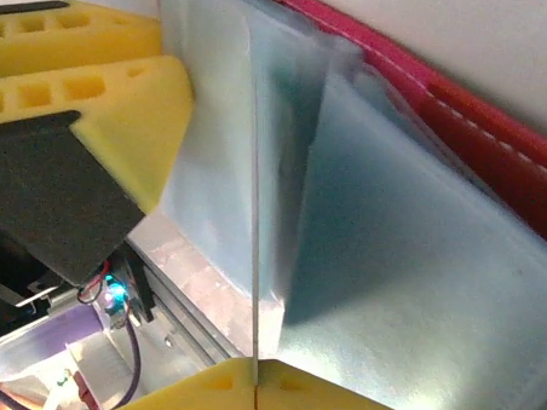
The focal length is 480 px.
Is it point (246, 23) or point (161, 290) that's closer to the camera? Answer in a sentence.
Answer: Of point (246, 23) and point (161, 290), the camera is closer to point (246, 23).
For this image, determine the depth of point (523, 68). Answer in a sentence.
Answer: The distance from the camera to point (523, 68) comes out to 70 mm.
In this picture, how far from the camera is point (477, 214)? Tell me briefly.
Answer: The distance from the camera to point (477, 214) is 73 mm.
